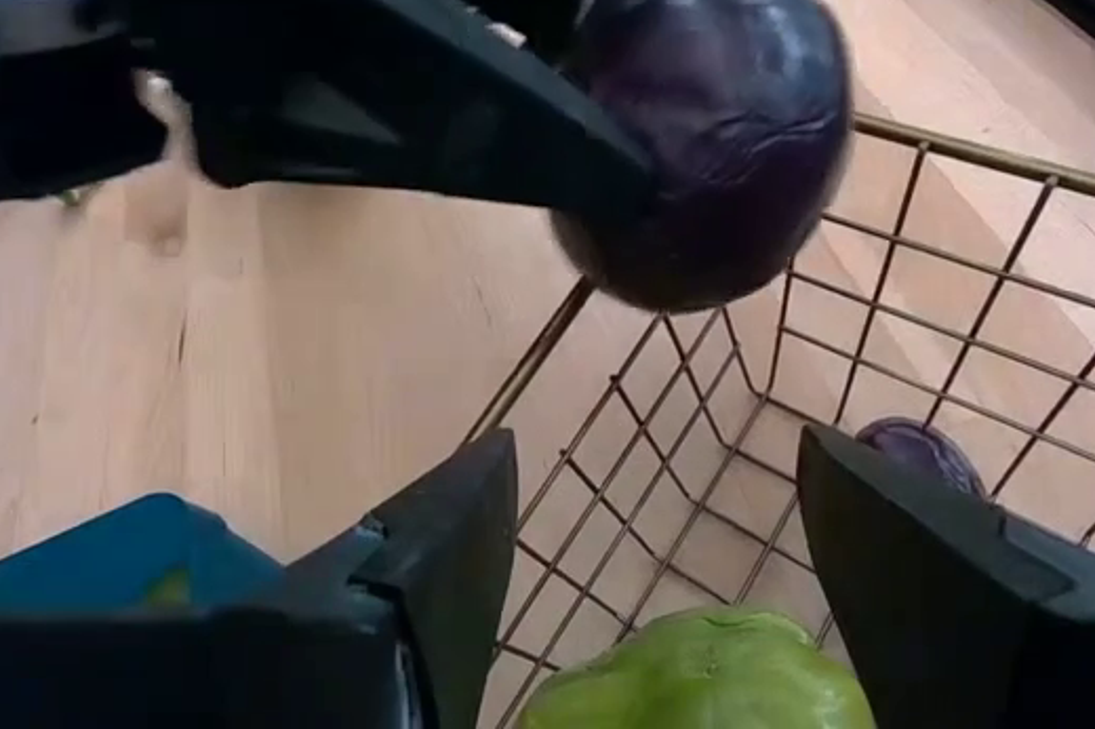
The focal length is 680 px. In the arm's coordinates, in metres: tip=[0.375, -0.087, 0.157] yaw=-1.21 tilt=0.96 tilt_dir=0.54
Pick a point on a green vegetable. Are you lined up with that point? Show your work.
Green vegetable: pixel (702, 677)
Where the gripper would land if lowered vertically: (707, 607)
Offset right in the picture ~ -0.002 m
Offset up in the picture ~ -0.019 m
Picture right, in the arm's axes = (cos(yaw), sin(yaw)) = (cos(-1.21), sin(-1.21)) = (0.353, -0.936)
Picture up, in the arm's axes = (-sin(yaw), cos(yaw)) = (0.936, 0.353)
Move = offset right * picture right + offset up * picture up = -0.002 * (0.353, -0.936) + (-0.019) * (0.936, 0.353) = (-0.018, -0.005) m
Goal = tip + move = (0.375, -0.087) + (-0.018, -0.005) = (0.357, -0.092) m
Distance to move = sqrt((-0.018)**2 + (-0.005)**2) = 0.019 m
Lined up (within 0.02 m)? 0.019 < 0.02, so yes
